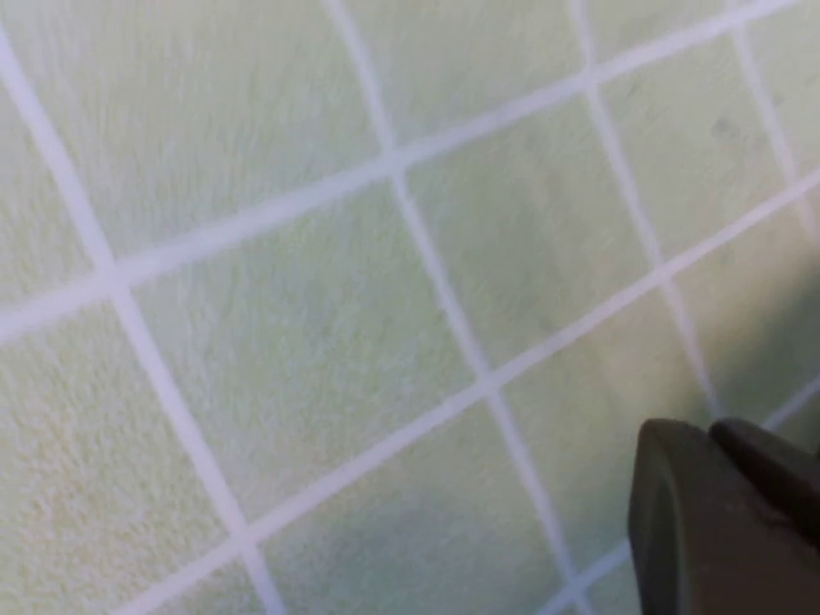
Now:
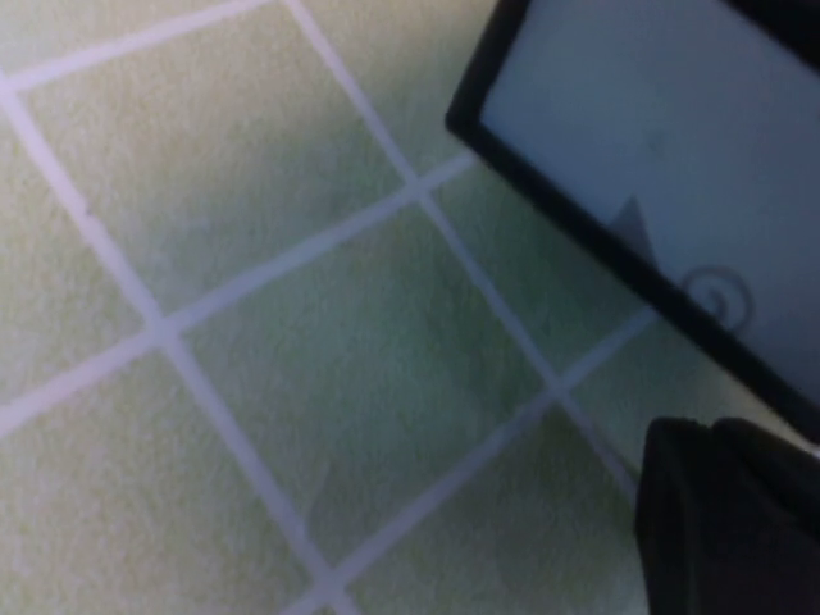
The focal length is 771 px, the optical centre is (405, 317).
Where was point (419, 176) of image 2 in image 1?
[583, 562]
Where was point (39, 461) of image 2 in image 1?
out of view
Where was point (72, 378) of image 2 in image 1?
out of view
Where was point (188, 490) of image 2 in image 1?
out of view
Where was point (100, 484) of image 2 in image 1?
out of view
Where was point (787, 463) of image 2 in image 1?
on the gripper
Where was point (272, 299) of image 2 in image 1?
out of view
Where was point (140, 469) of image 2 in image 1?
out of view
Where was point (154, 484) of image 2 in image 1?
out of view
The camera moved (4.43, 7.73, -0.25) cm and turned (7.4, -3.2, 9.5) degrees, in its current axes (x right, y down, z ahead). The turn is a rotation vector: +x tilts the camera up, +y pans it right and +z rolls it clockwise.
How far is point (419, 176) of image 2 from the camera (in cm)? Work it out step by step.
Match in image 1: (583, 562)
Lens distortion: small
With the camera's turn undone = (583, 562) rotated by (-7.4, 3.2, -9.5) degrees = (688, 642)
Shift in y = 642 - 176 = 466 px
Pixels from centre = 642 - 317 = 325 px
Depth = (focal length * move down - pixels from centre * move ahead) / shift = (771 * 7.73 - 325 * (-0.25)) / 466 = (5959.83 - (-81.25)) / 466 = 6041.08 / 466 = 13.0 cm
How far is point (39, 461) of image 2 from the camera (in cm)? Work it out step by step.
Match in image 1: out of view, so can't triangulate
Depth by eye: about 9.7 cm
